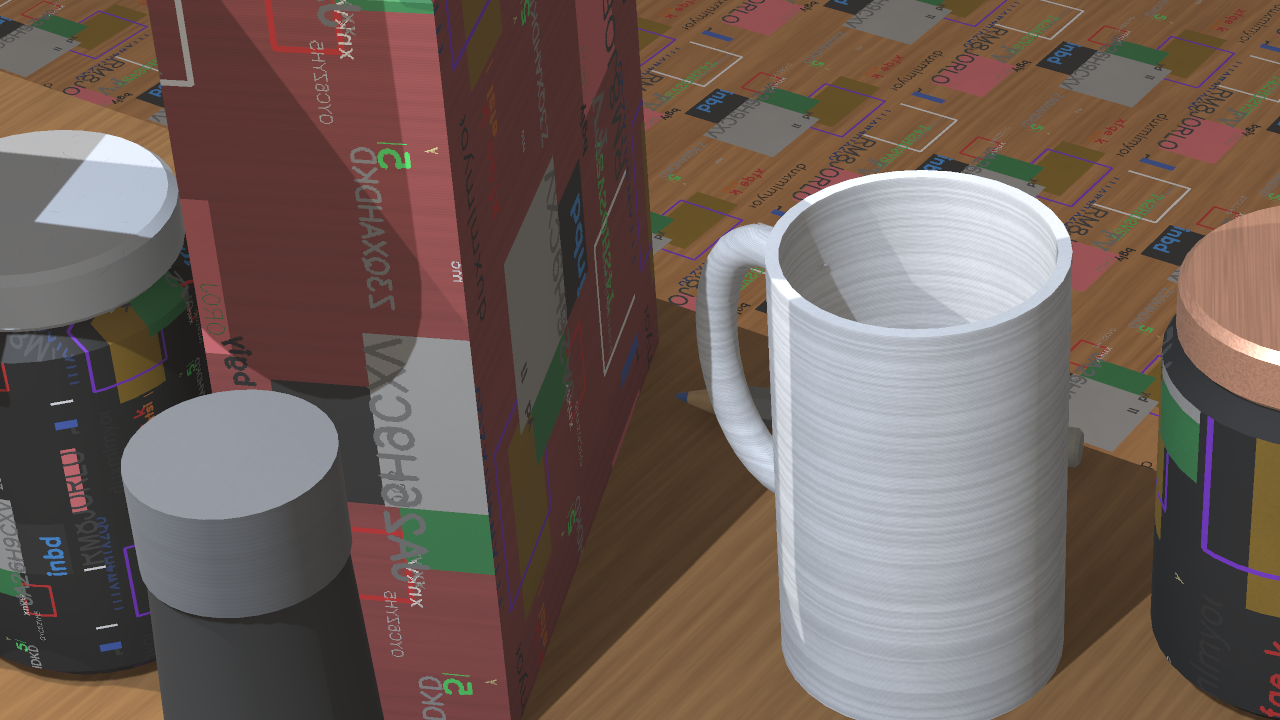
Which object lies further away from the lens, point column 5, row 127 or the mug at column 908, row 436?
A) the mug at column 908, row 436
B) point column 5, row 127
B)
What's the z-distance of point column 610, row 471 from the camera?
A) 52.9 centimeters
B) 81.1 centimeters
B)
Need depth of point column 1144, row 491 from the camera.
A) 36.2 centimeters
B) 79.4 centimeters
B)
What's the distance from my viewpoint to point column 432, row 677?
A) 72.3 centimeters
B) 43.4 centimeters
C) 120.5 centimeters
A)
Find the depth of point column 148, row 109.
A) 908.2 centimeters
B) 453.4 centimeters
C) 113.0 centimeters
D) 226.4 centimeters
D)
